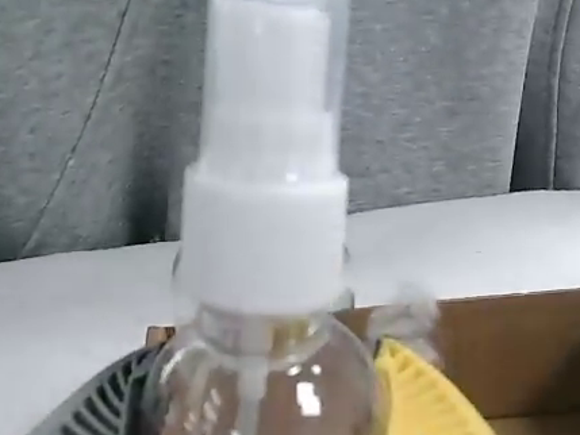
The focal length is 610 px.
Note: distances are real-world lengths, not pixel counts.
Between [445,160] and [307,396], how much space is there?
11.29 inches

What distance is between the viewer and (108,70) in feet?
0.962

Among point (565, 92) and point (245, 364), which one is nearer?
point (245, 364)

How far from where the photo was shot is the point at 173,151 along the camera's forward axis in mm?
325

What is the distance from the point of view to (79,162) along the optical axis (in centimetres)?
31.5

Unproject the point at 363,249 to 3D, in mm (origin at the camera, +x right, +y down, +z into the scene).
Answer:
(39, 17, 330)

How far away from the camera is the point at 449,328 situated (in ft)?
0.673

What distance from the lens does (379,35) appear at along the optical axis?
31.0 centimetres

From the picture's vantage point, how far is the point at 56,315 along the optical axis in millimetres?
279

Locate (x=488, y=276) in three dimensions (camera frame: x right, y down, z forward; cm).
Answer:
(9.7, 2.9, 30.8)

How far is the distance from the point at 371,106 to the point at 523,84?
0.097 metres

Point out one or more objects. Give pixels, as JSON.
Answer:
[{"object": "clear bottle", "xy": [265, 407]}]

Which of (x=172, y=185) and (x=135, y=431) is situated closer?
(x=135, y=431)

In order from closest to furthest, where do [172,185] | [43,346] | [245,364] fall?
[245,364] < [43,346] < [172,185]

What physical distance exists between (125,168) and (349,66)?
0.426 feet

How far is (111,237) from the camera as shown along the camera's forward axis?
1.133ft

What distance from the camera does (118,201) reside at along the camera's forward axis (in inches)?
13.23
